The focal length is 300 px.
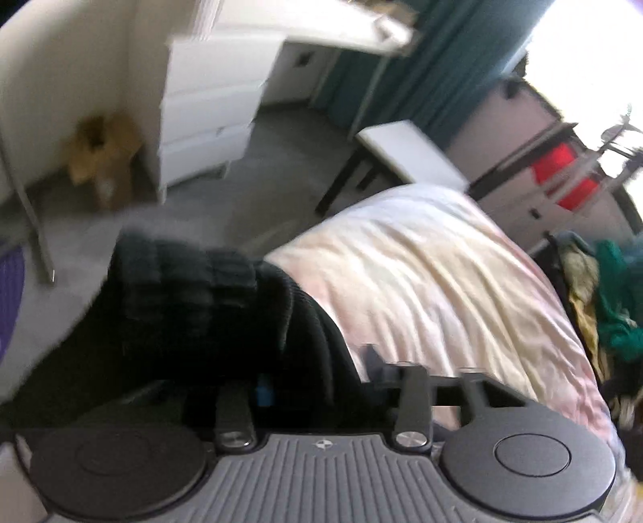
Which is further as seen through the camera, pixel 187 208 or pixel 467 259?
pixel 187 208

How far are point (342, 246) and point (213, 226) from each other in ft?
2.731

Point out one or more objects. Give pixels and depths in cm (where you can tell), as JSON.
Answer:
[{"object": "cardboard box", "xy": [100, 148], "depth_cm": 75.3}, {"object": "black ribbed knit garment", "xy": [188, 297]}, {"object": "small white table", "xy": [409, 153], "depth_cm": 101.3}]

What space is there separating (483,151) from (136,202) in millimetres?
1679

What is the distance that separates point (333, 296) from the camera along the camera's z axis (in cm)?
29.6

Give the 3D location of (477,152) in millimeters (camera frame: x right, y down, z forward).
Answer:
(841, -700, 1394)

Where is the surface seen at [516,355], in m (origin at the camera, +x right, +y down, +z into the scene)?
(0.279, 0.110, 0.363)

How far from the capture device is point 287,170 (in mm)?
1326

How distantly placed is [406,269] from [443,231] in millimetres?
110

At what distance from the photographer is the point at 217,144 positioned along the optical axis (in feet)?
3.048

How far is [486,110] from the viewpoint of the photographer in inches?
48.51

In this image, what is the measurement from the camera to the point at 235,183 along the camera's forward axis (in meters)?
1.171

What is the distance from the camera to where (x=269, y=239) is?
3.648 ft

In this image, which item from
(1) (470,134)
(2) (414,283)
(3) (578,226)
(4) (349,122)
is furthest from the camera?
(4) (349,122)

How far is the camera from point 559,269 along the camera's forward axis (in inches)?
41.33

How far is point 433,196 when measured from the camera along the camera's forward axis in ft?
1.529

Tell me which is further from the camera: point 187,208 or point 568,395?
point 187,208

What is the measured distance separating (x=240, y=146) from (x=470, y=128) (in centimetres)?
119.7
